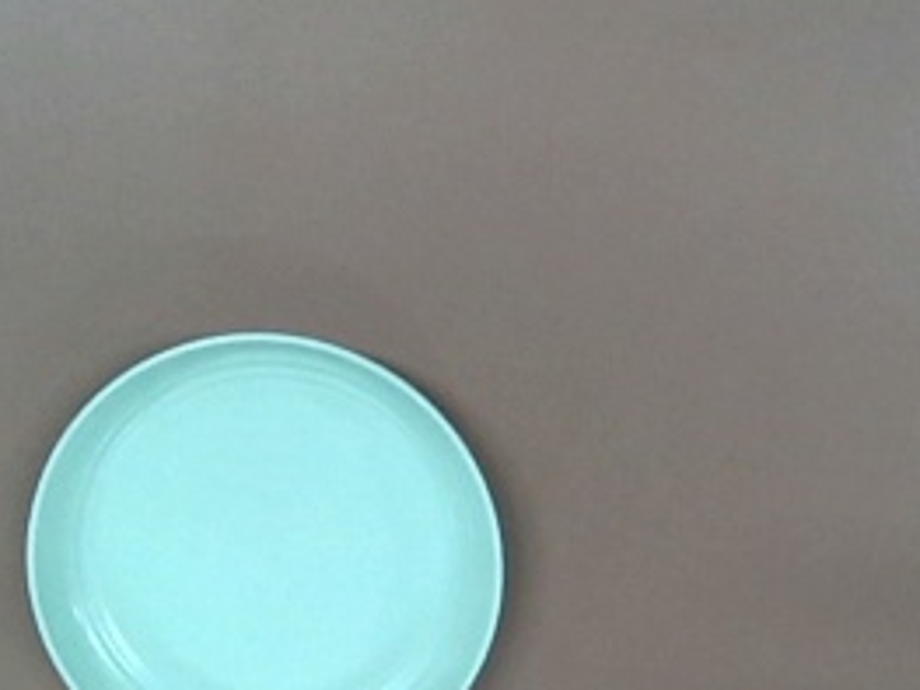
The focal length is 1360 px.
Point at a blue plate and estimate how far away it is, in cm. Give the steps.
Location: (264, 537)
Edge pixels: (29, 562), (501, 562)
Size in the image = 501 - 29 = 472 px
True size: about 19.8 cm
Depth = focal length * true size / size in the image = 1360 * 19.8 / 472 = 57.1 cm
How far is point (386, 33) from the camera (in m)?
0.55
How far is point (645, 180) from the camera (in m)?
0.56
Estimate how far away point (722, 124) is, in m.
0.56
